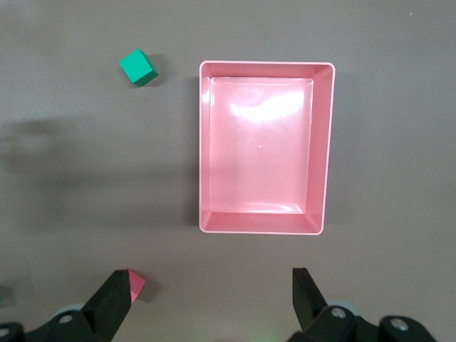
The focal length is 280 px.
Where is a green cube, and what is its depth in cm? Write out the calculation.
Location: (137, 64)
Opposite edges: (128, 75), (149, 60)
Size in the image = sqrt((149 - 128)^2 + (75 - 60)^2) = 26 px
Actual size ≈ 5.2 cm
Distance from the camera = focal length * actual size / size in the image = 280 * 5.2 / 26 = 56.0 cm
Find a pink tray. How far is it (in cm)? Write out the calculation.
Location: (265, 110)
Opposite edges: (200, 146), (328, 148)
Size in the image = sqrt((328 - 200)^2 + (148 - 146)^2) = 128 px
Actual size ≈ 24.5 cm
Distance from the camera = focal length * actual size / size in the image = 280 * 24.5 / 128 = 53.6 cm
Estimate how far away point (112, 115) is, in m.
0.606
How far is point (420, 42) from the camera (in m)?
0.558
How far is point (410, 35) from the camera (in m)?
0.557
